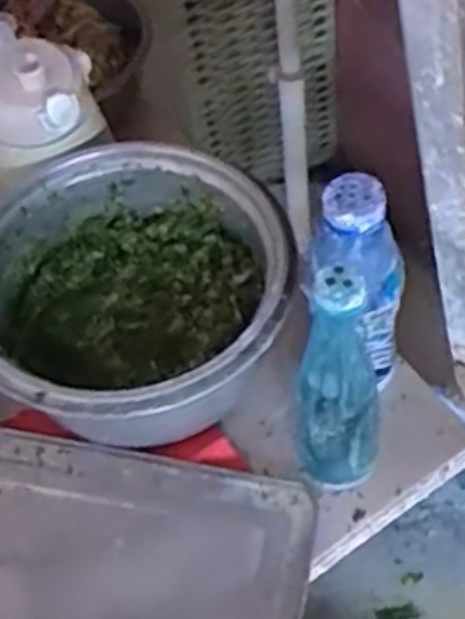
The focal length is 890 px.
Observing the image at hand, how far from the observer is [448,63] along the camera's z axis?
15.73 inches

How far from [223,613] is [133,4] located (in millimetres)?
629

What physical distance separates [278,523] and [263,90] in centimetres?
105.8

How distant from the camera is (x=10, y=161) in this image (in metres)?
0.784

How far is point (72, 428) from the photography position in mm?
716

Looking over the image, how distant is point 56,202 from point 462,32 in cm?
45.3

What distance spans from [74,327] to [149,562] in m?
0.203

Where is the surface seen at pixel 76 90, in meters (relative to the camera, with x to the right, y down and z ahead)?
(-0.123, -0.171, 0.749)

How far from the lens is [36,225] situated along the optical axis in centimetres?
76.2

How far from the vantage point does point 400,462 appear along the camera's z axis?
69.2 centimetres

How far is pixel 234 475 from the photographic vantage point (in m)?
0.705

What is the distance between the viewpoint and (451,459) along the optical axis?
0.705 metres

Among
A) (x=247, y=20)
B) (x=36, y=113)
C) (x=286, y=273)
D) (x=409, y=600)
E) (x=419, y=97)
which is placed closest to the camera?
(x=419, y=97)

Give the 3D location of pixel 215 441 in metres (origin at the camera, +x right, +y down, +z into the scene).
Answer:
(-0.013, 0.107, 0.712)

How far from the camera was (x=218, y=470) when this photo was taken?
70.7 cm

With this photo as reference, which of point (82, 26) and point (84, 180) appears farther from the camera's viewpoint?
point (82, 26)

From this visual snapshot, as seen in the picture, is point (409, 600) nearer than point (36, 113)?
No

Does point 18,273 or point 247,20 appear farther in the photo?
point 247,20

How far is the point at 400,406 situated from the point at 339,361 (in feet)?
0.551

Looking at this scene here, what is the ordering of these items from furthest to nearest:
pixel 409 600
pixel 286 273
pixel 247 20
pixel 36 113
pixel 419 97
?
pixel 247 20, pixel 409 600, pixel 36 113, pixel 286 273, pixel 419 97

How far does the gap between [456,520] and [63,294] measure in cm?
48.3

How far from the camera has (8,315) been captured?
2.500 feet

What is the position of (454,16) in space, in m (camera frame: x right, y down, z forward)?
(0.091, -0.117, 0.376)
